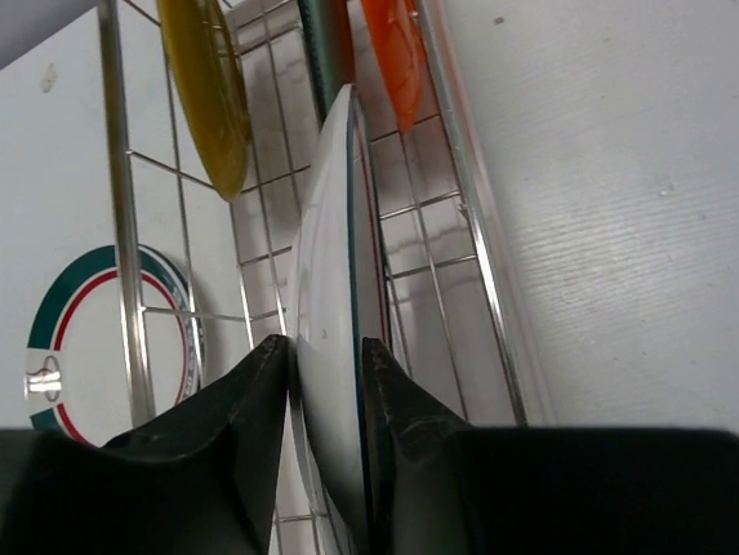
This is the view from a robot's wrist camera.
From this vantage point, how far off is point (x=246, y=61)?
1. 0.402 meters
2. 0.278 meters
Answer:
1.
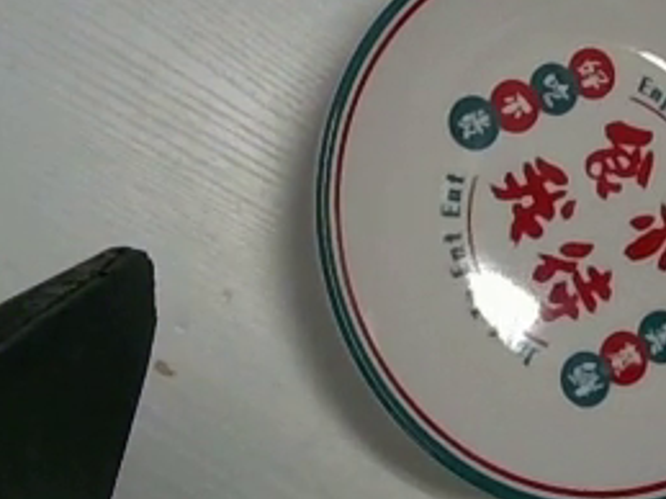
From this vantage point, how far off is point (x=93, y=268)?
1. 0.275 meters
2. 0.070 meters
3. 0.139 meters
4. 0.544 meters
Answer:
3.
